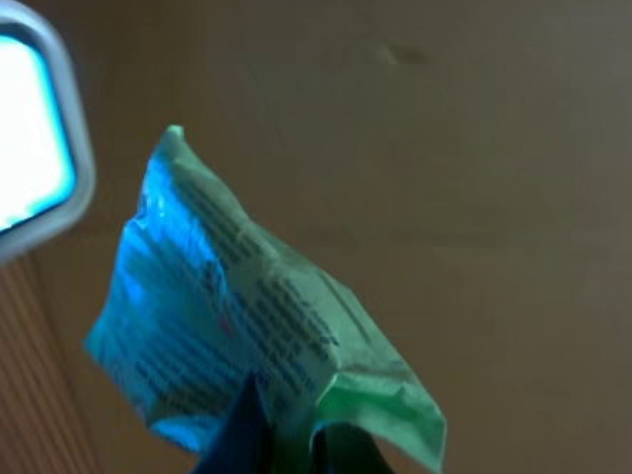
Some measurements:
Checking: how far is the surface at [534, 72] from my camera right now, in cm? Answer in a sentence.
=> Along the camera's viewing axis, the surface at [534, 72] is 22.6 cm out.
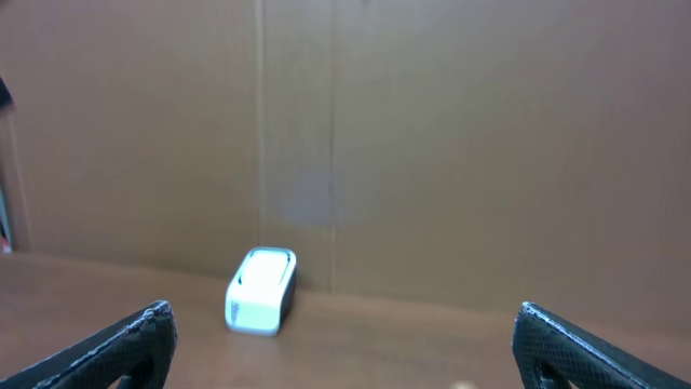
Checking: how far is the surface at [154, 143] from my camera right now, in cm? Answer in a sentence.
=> Along the camera's viewing axis, the surface at [154, 143] is 72.6 cm out.
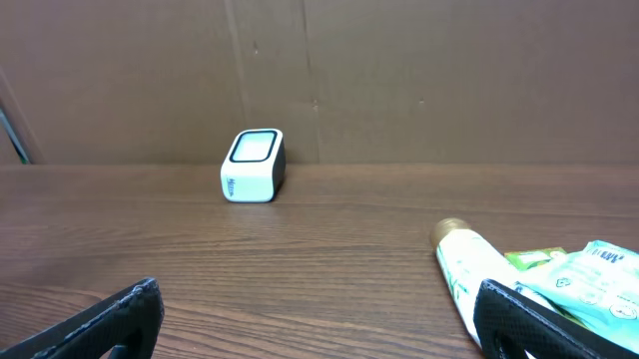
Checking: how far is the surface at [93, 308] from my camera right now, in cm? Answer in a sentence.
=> Along the camera's viewing axis, the surface at [93, 308] is 7.3 cm out.
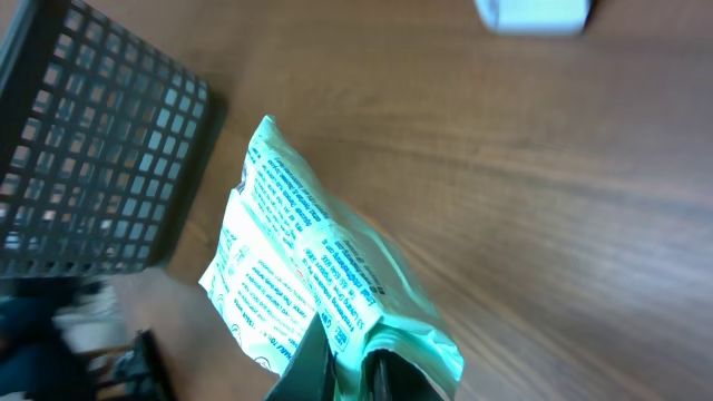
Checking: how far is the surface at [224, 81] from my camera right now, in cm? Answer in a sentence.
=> Along the camera's viewing axis, the surface at [224, 81] is 67.1 cm out.
